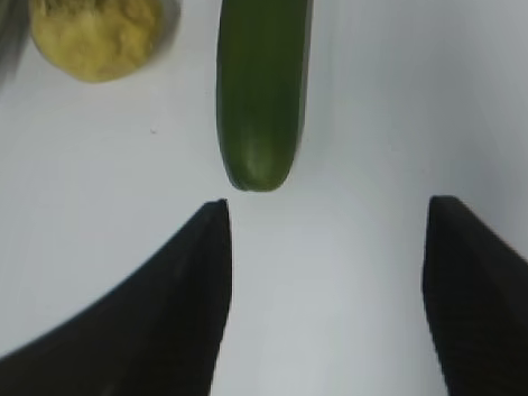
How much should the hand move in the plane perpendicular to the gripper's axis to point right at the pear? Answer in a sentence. The gripper is lined up with the pear once it moves 11.3 centimetres left and 1.1 centimetres up.
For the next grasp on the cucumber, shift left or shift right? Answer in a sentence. To line up with the cucumber, the gripper must shift left.
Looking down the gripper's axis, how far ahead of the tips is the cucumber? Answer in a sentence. Projected onto the approach axis, the distance from the fingertips to the cucumber comes to 18.5 centimetres.
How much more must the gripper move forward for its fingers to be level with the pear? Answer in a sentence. Ignoring sideways offset, the pear is ahead of the fingertips along the gripper's axis by 17.7 centimetres.
